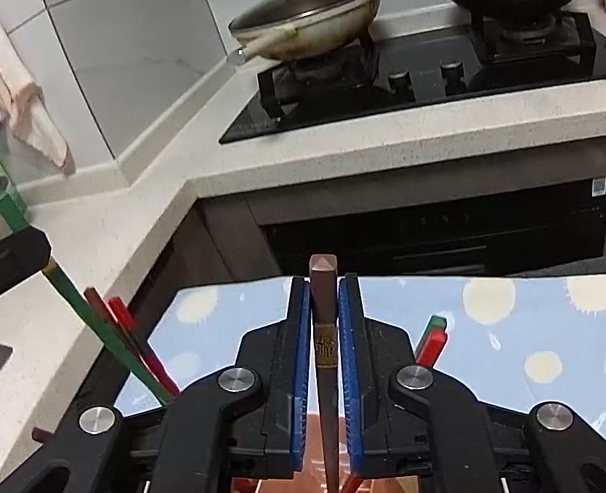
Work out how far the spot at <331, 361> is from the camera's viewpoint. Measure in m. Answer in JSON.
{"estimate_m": 0.123}
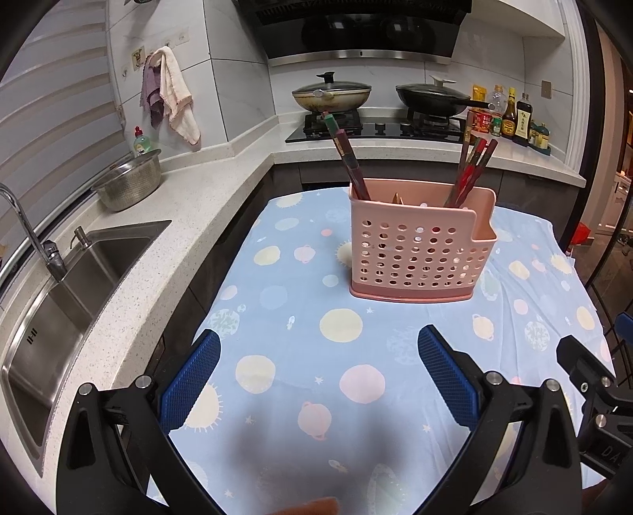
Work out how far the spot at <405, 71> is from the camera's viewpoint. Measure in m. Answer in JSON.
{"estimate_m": 0.893}
